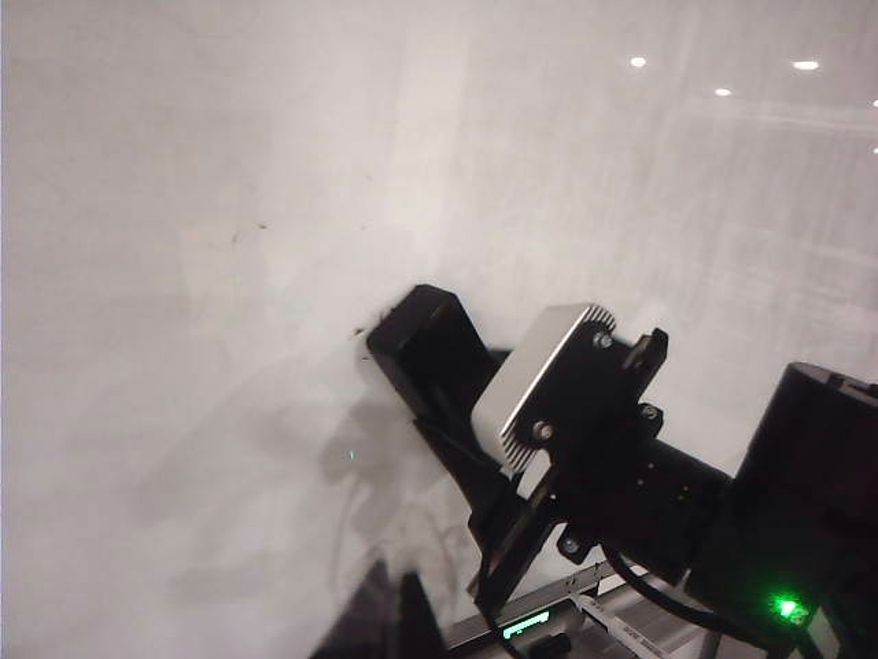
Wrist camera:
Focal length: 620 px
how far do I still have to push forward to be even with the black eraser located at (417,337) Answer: 19.9 centimetres
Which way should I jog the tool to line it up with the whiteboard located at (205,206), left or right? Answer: left
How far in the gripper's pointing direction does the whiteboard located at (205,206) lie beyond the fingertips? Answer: 17.9 centimetres
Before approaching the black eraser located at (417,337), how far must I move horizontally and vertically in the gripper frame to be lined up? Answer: left by 0.9 centimetres, then down by 7.0 centimetres
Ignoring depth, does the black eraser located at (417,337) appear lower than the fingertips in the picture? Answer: no
